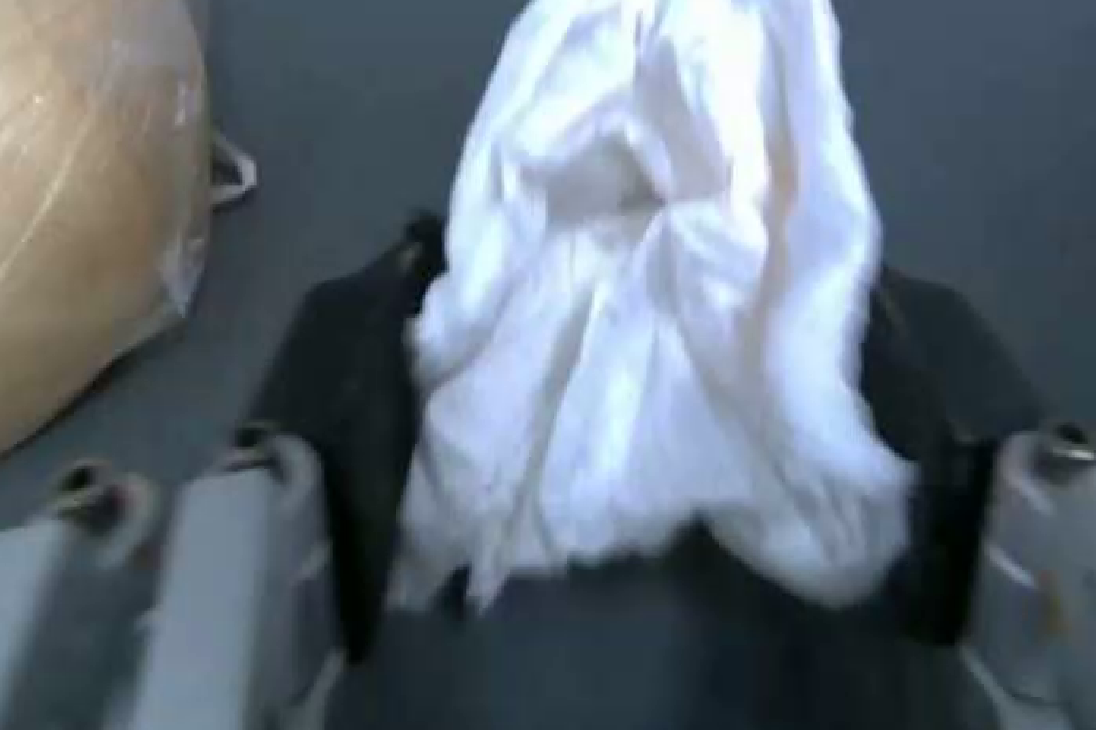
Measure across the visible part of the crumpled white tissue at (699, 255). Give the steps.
True size ~ 6.2 cm
Opposite edges: (446, 257), (880, 254)
Apparent size = sqrt((880 - 446)**2 + (257 - 254)**2) = 434 px
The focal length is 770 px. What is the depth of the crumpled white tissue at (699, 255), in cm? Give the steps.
Distance = focal length * true size / apparent size = 770 * 6.2 / 434 = 11.0 cm
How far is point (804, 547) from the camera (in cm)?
10.0
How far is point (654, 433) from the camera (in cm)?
10.8
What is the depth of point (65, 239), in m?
0.10
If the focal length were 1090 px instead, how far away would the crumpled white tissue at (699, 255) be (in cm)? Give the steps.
Distance = focal length * true size / apparent size = 1090 * 6.2 / 434 = 15.6 cm
